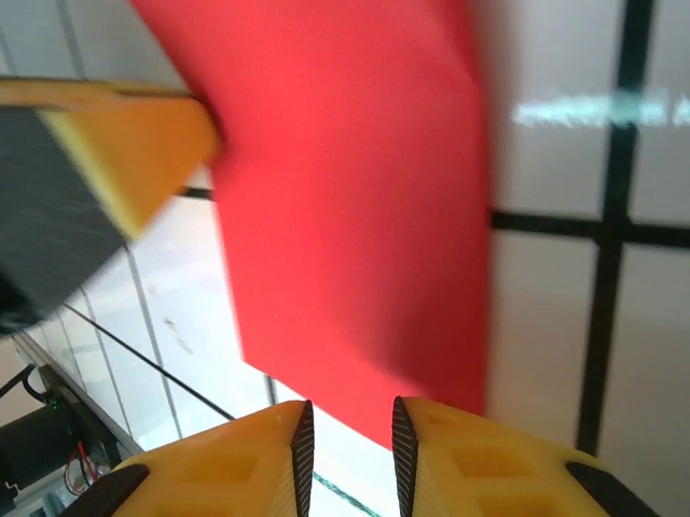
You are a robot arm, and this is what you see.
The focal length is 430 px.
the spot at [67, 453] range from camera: 40.3 cm
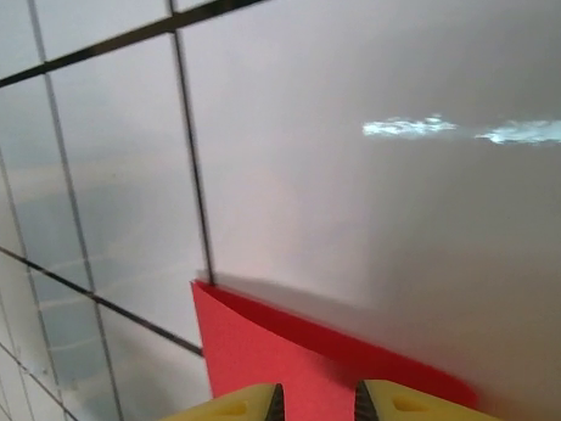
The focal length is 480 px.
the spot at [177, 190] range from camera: 14.6 cm
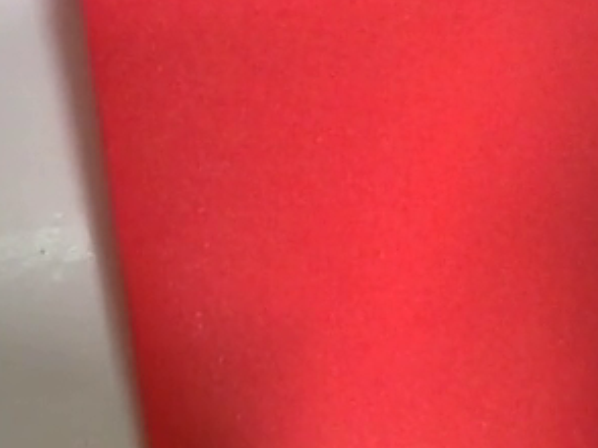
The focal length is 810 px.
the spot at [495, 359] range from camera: 11.4 cm
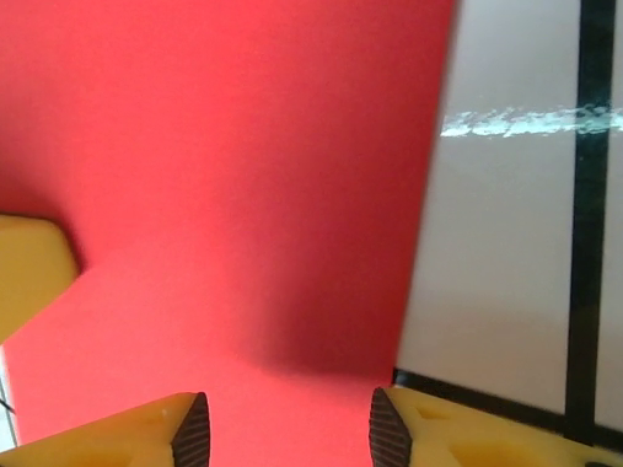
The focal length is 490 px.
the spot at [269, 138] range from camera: 9.3 cm
